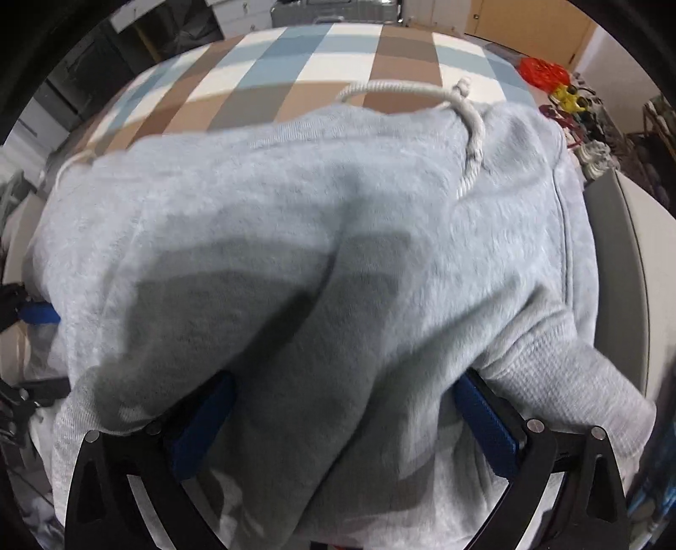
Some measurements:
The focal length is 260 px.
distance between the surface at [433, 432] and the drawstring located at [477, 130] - 14 cm
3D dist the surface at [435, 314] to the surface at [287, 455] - 8 cm
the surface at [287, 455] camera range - 8 cm
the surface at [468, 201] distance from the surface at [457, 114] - 6 cm
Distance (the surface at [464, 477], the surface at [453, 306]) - 7 cm
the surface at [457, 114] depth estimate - 10 cm
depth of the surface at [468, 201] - 9 cm
